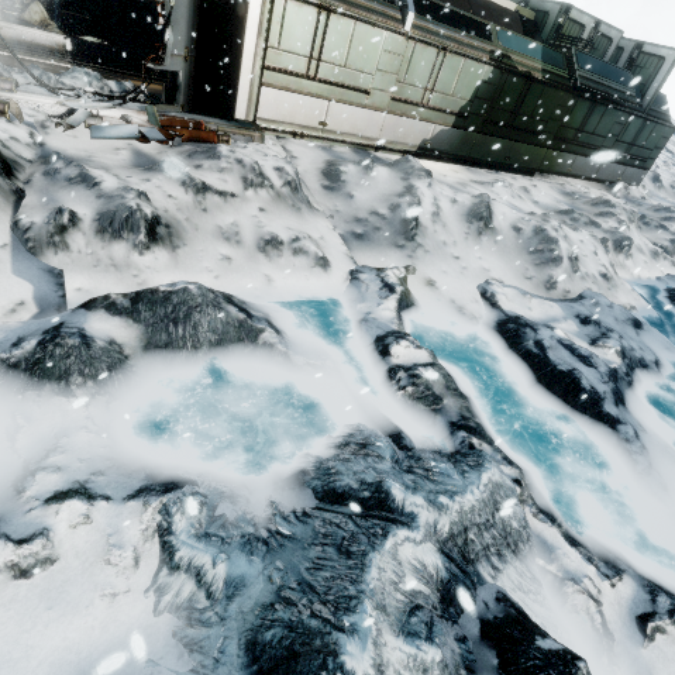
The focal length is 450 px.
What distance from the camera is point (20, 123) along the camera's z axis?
7.58 m

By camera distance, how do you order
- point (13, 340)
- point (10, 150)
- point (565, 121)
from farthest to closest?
point (565, 121) → point (10, 150) → point (13, 340)

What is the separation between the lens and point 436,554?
3.82 metres

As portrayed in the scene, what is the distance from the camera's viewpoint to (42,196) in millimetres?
6391

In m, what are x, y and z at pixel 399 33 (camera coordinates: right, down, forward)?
(1.53, -7.51, 11.09)

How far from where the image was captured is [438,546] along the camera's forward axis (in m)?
3.92

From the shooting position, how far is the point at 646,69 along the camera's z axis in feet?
57.2

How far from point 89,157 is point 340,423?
6156mm

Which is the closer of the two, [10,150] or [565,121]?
[10,150]

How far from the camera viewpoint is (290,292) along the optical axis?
24.0 feet

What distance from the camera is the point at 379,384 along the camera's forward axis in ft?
20.2

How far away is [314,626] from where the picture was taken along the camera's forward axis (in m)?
3.07

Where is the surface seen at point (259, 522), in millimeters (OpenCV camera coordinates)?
(-686, 1634, 4001)

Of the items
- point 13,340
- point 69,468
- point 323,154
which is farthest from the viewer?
point 323,154

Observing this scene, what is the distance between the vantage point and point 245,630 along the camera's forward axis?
3195 millimetres

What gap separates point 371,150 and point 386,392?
29.7 feet

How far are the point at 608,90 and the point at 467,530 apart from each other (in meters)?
16.7

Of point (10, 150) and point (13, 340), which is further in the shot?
point (10, 150)

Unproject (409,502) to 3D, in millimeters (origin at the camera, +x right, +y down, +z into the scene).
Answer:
(654, 1499, 4108)

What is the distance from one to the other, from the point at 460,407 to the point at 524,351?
7.60 feet

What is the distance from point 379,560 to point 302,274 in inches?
199

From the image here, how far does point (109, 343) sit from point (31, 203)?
2856mm

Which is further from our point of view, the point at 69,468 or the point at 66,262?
the point at 66,262
